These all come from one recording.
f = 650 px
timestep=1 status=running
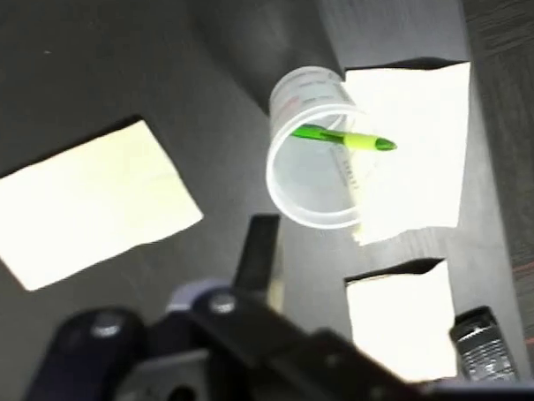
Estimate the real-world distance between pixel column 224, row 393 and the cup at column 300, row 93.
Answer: Approx. 358 millimeters
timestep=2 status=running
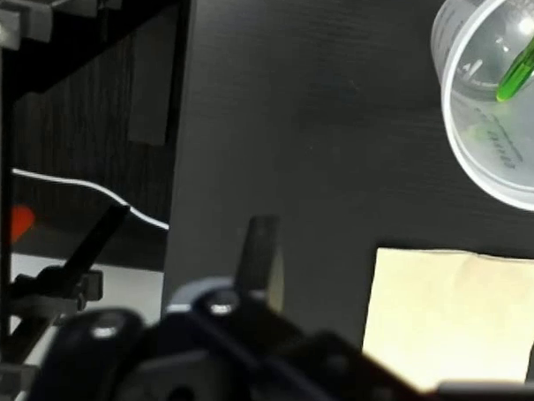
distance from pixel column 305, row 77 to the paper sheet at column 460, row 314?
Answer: Approx. 175 millimeters
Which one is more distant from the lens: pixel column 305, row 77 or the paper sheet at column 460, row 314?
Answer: The paper sheet at column 460, row 314
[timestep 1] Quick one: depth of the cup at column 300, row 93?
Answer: Approx. 458 millimeters
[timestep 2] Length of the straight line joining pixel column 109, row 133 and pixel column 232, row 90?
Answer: Approx. 985 millimeters
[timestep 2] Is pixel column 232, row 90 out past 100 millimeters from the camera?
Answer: Yep
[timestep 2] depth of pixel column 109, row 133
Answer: Approx. 1287 millimeters
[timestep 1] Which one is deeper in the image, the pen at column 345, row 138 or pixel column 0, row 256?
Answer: Pixel column 0, row 256
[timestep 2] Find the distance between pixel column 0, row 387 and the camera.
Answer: Approx. 369 millimeters
